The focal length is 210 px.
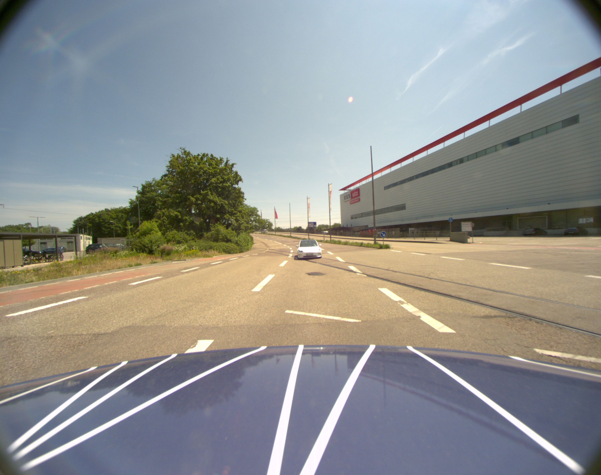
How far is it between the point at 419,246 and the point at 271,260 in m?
17.1

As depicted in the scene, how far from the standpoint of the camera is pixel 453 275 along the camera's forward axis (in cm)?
790

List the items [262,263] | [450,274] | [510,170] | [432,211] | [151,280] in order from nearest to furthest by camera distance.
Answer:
[450,274]
[151,280]
[262,263]
[510,170]
[432,211]

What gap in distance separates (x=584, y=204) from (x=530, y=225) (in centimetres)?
1096

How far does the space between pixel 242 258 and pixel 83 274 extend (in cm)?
1002

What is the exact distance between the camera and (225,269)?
11.7 m

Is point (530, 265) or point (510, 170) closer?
point (530, 265)

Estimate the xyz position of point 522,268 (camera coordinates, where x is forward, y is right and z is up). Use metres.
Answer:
(8.41, 8.79, -1.16)

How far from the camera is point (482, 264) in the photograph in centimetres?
992

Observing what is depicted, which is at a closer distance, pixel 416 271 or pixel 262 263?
pixel 416 271

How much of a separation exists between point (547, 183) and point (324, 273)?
202 ft

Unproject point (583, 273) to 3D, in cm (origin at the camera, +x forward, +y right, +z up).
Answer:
(708, 947, -112)

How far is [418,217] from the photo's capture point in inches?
3012

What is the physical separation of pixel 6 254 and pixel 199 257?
44.6ft

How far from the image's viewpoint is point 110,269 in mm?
11900

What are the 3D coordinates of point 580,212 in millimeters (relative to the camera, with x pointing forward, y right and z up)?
(40043, 52844, 5155)

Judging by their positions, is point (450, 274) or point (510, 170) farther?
point (510, 170)

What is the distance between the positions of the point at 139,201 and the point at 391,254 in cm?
5504

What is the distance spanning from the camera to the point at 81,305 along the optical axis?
5.78 m

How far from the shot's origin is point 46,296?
685 centimetres

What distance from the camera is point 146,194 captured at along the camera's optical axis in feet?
143

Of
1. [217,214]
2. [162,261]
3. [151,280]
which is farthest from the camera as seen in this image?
[217,214]

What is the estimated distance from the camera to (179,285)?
7914 millimetres
